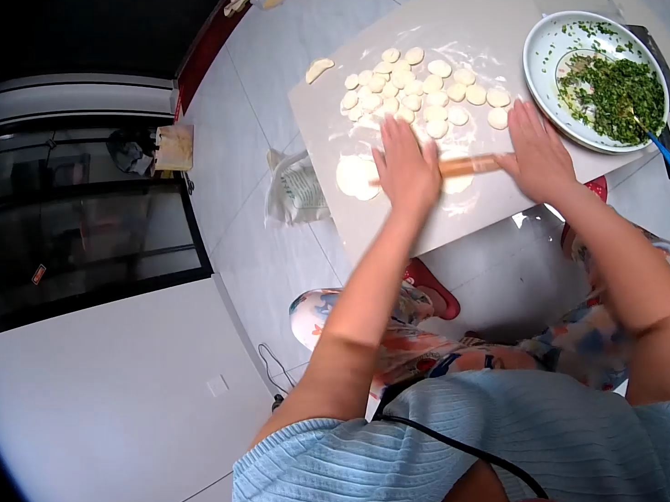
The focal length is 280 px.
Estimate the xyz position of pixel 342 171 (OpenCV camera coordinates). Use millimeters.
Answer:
(12, -157, 545)

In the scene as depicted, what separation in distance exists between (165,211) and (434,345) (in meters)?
2.05

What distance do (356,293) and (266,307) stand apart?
1.03m

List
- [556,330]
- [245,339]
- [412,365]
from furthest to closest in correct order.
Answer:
[245,339]
[412,365]
[556,330]

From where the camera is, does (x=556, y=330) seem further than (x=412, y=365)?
No

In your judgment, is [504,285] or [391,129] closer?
[391,129]

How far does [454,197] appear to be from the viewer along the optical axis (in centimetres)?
42.1

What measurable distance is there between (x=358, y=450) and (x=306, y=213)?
670mm

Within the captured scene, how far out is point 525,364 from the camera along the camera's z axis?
0.34 metres

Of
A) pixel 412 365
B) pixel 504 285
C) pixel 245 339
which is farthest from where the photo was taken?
pixel 245 339

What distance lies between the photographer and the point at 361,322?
0.35 meters

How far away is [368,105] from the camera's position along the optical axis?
0.49 meters

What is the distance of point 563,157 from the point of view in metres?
0.28

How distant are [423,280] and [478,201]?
16.37 inches

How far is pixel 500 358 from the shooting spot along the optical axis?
0.37m

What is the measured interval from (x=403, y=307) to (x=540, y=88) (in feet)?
1.78

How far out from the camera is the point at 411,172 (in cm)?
39.7

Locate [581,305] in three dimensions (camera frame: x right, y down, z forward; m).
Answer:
(0.375, 0.086, 0.307)

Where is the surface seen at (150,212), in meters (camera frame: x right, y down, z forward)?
(-1.584, -0.319, 2.019)

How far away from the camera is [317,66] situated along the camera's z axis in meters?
0.54

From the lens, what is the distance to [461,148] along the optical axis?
40.1 centimetres

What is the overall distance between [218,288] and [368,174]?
1.33 m

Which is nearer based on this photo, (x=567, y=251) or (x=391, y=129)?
(x=391, y=129)
